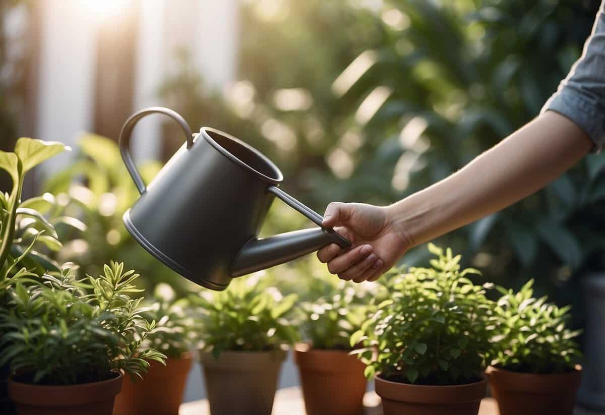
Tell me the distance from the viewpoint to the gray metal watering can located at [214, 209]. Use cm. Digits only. 105.3
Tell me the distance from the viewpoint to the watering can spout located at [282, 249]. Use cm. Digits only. 109.0
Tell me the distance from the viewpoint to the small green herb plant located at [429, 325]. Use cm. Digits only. 111.7
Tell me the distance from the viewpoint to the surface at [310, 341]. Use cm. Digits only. 128.5
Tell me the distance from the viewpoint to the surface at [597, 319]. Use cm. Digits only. 166.1
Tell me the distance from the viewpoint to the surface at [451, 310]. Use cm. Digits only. 112.3
